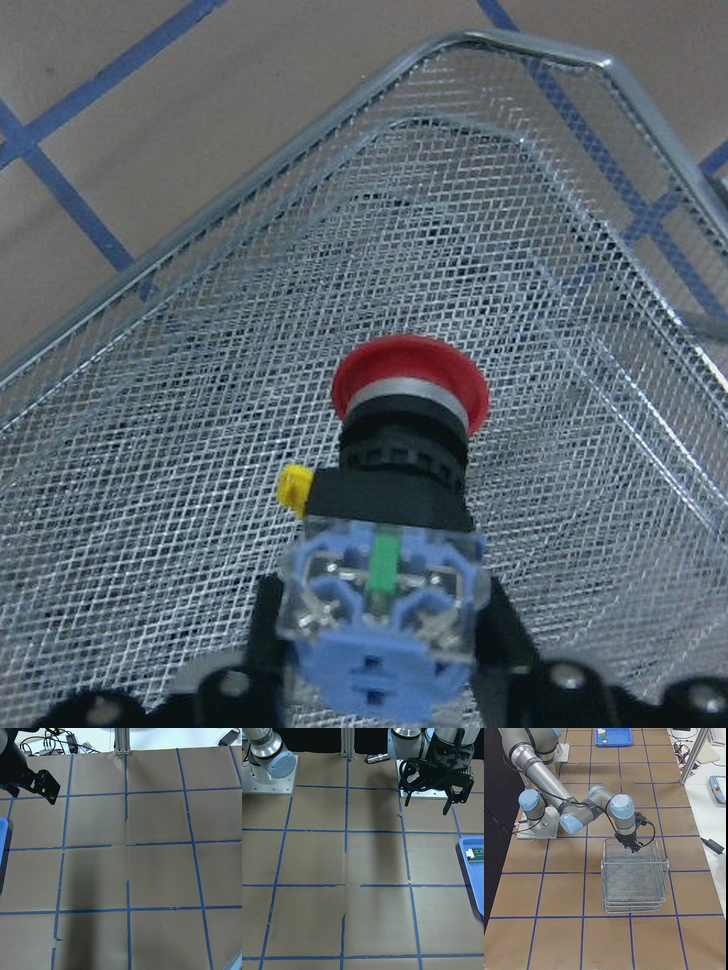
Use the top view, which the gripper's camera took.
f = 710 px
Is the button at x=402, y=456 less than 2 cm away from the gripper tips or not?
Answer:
no
